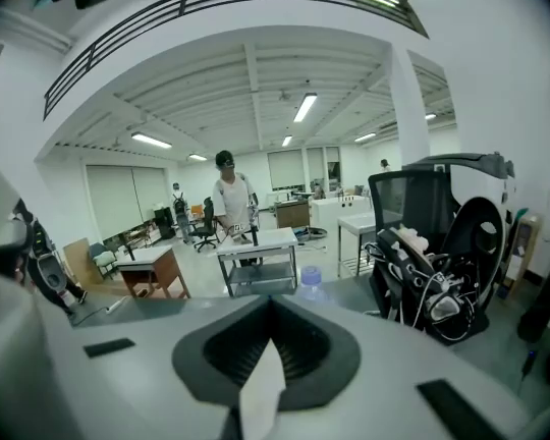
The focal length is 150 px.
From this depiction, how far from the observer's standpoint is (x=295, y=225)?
3609 millimetres

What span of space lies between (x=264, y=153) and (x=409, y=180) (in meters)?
4.678

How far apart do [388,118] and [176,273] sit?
560.9 cm

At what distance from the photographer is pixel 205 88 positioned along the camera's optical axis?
1764 mm

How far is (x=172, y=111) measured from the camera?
2059 mm

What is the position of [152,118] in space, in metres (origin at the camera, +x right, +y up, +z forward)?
(-2.187, 1.819, 1.985)

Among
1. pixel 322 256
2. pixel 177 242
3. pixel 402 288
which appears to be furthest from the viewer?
pixel 177 242

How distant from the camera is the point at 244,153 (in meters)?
4.769

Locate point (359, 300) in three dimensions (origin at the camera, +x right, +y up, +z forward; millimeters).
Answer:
(685, -659, 1076)

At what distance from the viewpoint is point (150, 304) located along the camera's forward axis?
1.236 metres

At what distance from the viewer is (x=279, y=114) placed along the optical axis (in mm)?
3241

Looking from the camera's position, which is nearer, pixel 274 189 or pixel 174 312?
pixel 174 312

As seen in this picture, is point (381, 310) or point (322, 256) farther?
point (322, 256)

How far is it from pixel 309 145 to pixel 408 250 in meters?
5.068

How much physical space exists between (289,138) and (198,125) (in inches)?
105.03

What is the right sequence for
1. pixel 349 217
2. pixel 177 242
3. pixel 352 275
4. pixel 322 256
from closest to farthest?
pixel 352 275 < pixel 349 217 < pixel 322 256 < pixel 177 242

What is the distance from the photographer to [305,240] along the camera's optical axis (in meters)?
3.108

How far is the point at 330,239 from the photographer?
2.984m

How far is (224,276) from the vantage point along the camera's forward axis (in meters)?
1.321

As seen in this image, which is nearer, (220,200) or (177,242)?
(220,200)

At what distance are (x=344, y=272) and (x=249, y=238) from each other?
133.3 cm

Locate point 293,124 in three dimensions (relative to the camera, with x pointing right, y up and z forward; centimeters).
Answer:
(55.2, 275.2, 399.3)

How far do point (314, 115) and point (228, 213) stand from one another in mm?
3639
